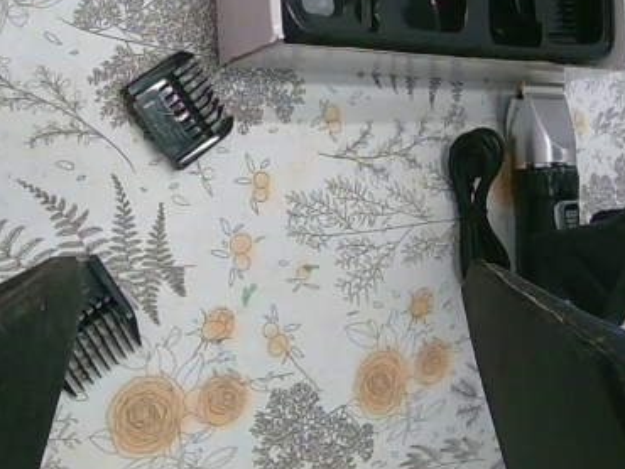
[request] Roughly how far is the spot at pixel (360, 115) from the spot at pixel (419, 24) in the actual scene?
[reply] roughly 65mm
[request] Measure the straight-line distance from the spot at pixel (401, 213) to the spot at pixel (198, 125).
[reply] roughly 147mm
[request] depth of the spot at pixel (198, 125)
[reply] roughly 328mm
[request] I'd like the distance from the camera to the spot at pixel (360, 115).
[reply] roughly 395mm
